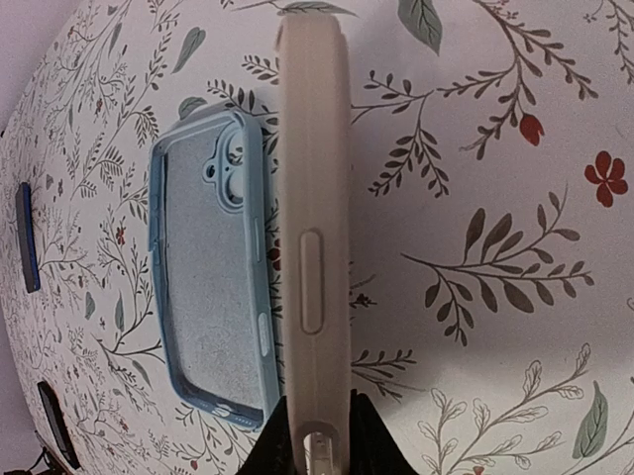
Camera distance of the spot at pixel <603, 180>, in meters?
~0.082 m
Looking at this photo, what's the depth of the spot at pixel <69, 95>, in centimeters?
~25.6 cm
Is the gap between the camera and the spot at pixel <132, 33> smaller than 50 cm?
Yes
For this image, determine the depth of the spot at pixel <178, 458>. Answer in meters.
~0.201 m
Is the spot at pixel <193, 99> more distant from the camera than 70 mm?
Yes
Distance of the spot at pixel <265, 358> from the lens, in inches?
~5.6 in
